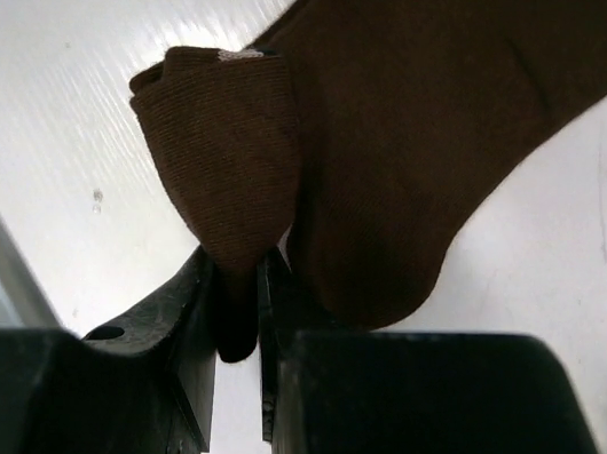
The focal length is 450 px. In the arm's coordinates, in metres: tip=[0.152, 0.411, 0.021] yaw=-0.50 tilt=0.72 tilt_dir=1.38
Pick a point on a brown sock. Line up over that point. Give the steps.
Brown sock: pixel (446, 42)
Going straight down, the gripper lands at: (247, 239)
Error right in the picture: about 0.061 m
Error up in the picture: about 0.064 m
Picture right, in the arm's axes = (cos(yaw), sin(yaw)) = (cos(-0.50), sin(-0.50)) = (0.878, -0.479)
Picture up, in the arm's axes = (-sin(yaw), cos(yaw)) = (0.479, 0.878)
Move = error right * picture right + error up * picture up = 0.061 * (0.878, -0.479) + 0.064 * (0.479, 0.878) = (0.084, 0.027) m
Target = tip + move = (0.152, 0.411) + (0.084, 0.027) = (0.236, 0.438) m
Length of the move = sqrt(0.084^2 + 0.027^2) = 0.088 m
Lined up before the move (within 0.02 m)? 0.088 >= 0.02, so no
